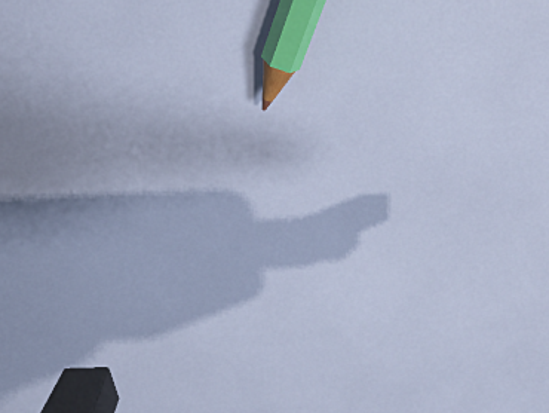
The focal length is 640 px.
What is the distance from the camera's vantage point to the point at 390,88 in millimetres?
167

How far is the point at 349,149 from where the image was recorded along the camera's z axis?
178 mm

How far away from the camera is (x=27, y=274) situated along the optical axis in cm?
20.9

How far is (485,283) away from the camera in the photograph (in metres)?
0.204

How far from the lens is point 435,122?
6.78 inches

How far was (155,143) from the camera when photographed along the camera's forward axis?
0.180 meters

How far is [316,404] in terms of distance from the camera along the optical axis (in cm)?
24.0

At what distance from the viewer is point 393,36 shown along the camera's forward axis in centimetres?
15.9
